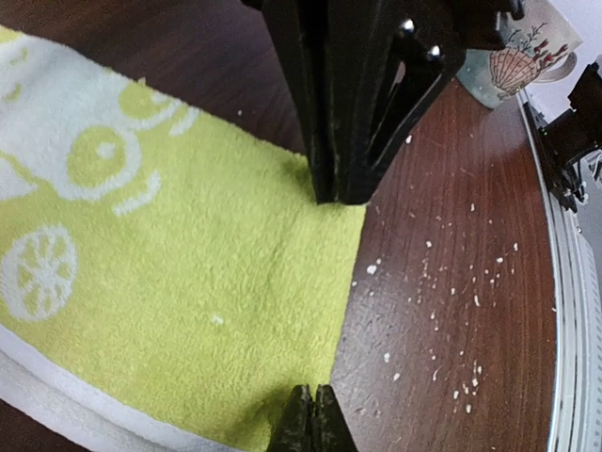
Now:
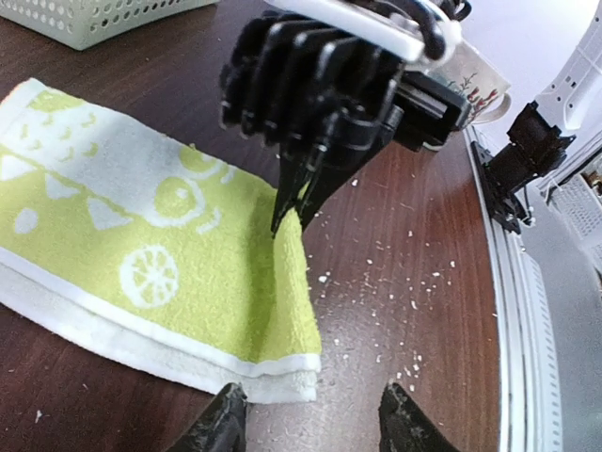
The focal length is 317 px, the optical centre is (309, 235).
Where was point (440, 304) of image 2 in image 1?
[504, 298]
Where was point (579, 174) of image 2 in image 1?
out of view
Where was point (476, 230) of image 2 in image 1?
[536, 204]
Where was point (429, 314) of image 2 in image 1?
[492, 312]
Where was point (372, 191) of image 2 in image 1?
[429, 151]
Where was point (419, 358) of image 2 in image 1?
[478, 370]
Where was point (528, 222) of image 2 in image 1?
[581, 199]
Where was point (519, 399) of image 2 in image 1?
[569, 408]
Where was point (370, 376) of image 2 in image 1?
[423, 399]
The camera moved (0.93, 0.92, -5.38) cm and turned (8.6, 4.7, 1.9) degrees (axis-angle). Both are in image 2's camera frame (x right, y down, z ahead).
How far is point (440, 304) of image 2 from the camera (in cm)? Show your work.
Match in image 1: (504, 298)
Lens distortion: too large to triangulate
Depth ≈ 23.2 cm
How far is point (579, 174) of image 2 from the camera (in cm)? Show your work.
Match in image 1: out of view, so can't triangulate
Depth ≈ 54.7 cm
